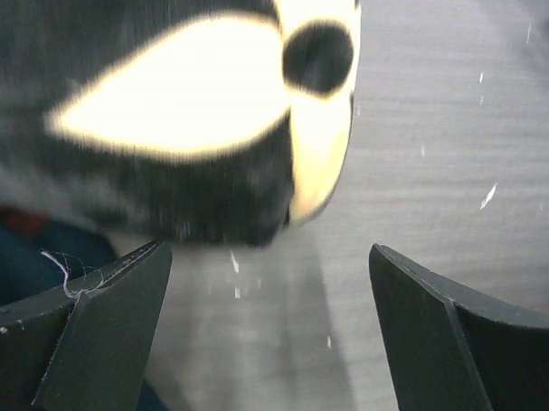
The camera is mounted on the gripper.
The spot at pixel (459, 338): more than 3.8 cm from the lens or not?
Yep
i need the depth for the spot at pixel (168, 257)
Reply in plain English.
Around 15.0 cm.
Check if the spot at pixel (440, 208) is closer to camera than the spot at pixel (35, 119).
Nope
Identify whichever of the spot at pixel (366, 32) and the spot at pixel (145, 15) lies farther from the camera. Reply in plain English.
I think the spot at pixel (366, 32).
